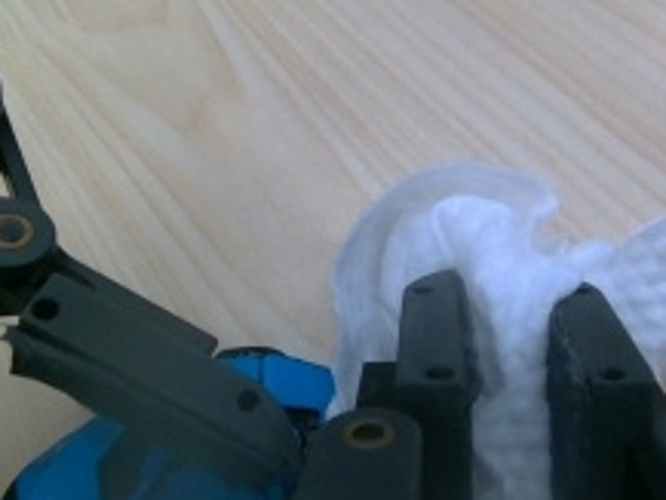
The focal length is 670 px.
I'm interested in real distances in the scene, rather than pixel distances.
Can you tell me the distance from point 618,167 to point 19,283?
0.390ft

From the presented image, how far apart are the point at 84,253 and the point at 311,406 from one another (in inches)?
3.37

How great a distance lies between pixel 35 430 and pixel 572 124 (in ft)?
0.45

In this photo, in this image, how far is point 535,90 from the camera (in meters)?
0.16

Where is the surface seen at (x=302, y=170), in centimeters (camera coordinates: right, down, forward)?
(-0.7, -2.0, 17.0)

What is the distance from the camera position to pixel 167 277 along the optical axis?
16.3 cm

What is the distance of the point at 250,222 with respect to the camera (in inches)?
6.51

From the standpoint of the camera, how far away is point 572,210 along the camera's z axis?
142 millimetres

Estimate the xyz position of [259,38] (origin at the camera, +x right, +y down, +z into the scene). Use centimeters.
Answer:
(-2.0, -6.2, 20.5)

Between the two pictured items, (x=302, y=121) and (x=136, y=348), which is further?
(x=302, y=121)

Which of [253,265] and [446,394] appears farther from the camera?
[253,265]

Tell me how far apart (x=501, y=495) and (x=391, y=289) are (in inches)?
1.24

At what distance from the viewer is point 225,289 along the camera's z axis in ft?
0.51

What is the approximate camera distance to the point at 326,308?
0.15m

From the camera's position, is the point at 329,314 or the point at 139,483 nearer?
the point at 139,483

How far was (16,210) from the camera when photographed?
90mm

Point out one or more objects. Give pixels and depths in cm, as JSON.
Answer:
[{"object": "white wipe", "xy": [526, 271], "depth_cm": 8.2}]

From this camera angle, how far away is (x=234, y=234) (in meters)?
0.17
